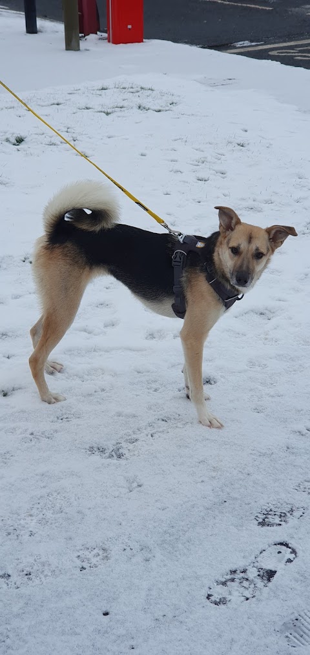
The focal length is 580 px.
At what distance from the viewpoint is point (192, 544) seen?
265cm

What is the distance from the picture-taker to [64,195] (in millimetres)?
3377

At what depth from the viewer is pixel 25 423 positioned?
3.44 m

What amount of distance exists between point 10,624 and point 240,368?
2306mm

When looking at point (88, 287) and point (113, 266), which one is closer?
point (113, 266)

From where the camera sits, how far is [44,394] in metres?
3.66

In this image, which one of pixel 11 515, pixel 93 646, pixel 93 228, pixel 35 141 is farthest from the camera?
pixel 35 141

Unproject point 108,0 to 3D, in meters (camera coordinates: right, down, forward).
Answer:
(-0.88, -6.24, 11.10)

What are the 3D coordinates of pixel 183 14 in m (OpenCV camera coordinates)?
(0.75, -8.37, 15.55)

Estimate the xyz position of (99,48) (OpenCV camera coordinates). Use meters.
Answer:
(-1.13, -5.65, 11.76)

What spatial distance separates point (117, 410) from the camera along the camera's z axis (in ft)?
11.8

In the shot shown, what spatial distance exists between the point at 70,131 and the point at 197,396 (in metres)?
5.54

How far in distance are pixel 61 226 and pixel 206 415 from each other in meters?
1.45

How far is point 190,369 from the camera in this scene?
3.51 m

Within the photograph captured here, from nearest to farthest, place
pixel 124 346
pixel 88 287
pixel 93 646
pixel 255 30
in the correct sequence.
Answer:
1. pixel 93 646
2. pixel 124 346
3. pixel 88 287
4. pixel 255 30

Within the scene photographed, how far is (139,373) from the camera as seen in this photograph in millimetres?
3984

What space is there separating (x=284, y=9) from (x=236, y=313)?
1460cm

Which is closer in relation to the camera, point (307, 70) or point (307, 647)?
point (307, 647)

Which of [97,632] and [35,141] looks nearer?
[97,632]

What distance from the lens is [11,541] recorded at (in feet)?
8.63

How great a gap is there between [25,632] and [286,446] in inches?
67.8

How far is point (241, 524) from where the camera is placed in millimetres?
2768

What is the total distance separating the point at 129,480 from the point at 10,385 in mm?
1177
